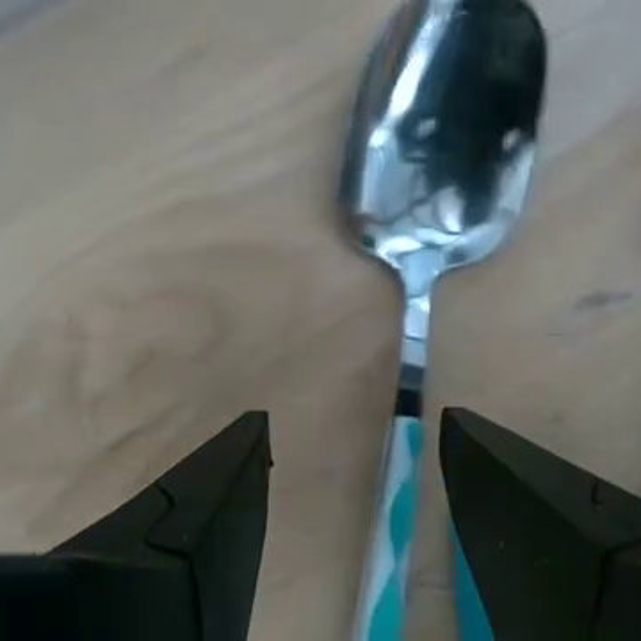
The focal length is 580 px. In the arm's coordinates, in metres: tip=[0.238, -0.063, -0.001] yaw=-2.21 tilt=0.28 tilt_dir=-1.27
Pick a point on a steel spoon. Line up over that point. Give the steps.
Steel spoon: at (446, 123)
Spot straight below the gripper: (337, 412)
Offset right in the image ≈ 0.018 m
Offset up in the image ≈ 0.056 m
Image right, in the arm's axes = (cos(yaw), sin(yaw)) = (cos(-2.21), sin(-2.21)) = (-0.597, -0.803)
Image up, in the arm's axes = (-sin(yaw), cos(yaw)) = (0.803, -0.597)
Move = offset right · image right + offset up · image up = 0.018 · (-0.597, -0.803) + 0.056 · (0.803, -0.597) = (0.034, -0.048) m
Target = tip + move = (0.238, -0.063) + (0.034, -0.048) = (0.272, -0.111) m
Distance to move = √(0.034² + (-0.048)²) = 0.059 m
Lined up already (within 0.02 m)? 0.059 ≥ 0.02, so no
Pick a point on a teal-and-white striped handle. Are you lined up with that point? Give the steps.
Teal-and-white striped handle: at (396, 517)
Spot straight below the gripper: (337, 412)
Offset right in the image ≈ 0.010 m
Offset up in the image ≈ -0.020 m
Image right, in the arm's axes = (cos(yaw), sin(yaw)) = (cos(-2.21), sin(-2.21)) = (-0.597, -0.803)
Image up, in the arm's axes = (-sin(yaw), cos(yaw)) = (0.803, -0.597)
Move = offset right · image right + offset up · image up = 0.010 · (-0.597, -0.803) + (-0.020) · (0.803, -0.597) = (-0.022, 0.004) m
Target = tip + move = (0.238, -0.063) + (-0.022, 0.004) = (0.216, -0.059) m
Distance to move = √((-0.022)² + 0.004²) = 0.022 m
Lined up (within 0.02 m)? 0.022 ≥ 0.02, so no
